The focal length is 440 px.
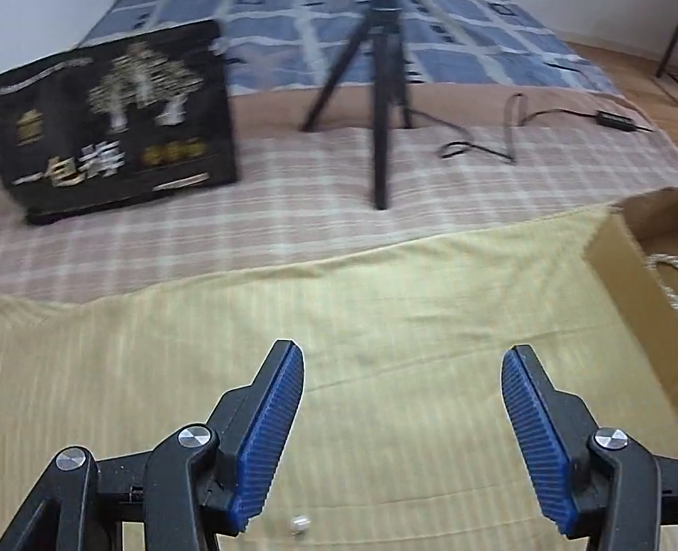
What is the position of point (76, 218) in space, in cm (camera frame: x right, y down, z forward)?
(-25.1, -4.8, 36.1)

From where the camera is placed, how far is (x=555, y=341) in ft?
0.997

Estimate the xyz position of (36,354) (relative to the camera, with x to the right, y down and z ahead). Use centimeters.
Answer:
(-23.3, 6.4, 27.3)

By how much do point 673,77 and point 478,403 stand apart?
2044 mm

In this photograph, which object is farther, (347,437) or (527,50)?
(527,50)

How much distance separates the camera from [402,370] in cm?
29.1

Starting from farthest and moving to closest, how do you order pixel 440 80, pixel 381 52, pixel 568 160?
pixel 440 80 → pixel 568 160 → pixel 381 52

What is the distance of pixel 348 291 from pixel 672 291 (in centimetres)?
30.1

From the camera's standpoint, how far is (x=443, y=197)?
397 millimetres

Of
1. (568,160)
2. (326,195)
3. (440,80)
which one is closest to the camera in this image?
(326,195)

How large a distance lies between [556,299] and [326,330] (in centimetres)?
18.7

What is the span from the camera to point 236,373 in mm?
284

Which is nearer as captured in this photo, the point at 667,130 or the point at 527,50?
the point at 527,50

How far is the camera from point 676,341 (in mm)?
252

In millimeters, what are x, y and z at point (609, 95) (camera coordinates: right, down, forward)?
(437, -292, 577)

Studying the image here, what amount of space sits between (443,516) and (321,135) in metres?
0.372

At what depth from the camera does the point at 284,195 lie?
1.280 feet

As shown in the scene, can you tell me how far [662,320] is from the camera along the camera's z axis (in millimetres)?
264

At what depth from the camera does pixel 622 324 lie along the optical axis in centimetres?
31.1

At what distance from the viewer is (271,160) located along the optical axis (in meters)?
0.420

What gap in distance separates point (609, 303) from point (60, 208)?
0.501 metres

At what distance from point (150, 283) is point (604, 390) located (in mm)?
356

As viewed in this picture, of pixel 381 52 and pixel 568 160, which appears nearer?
pixel 381 52
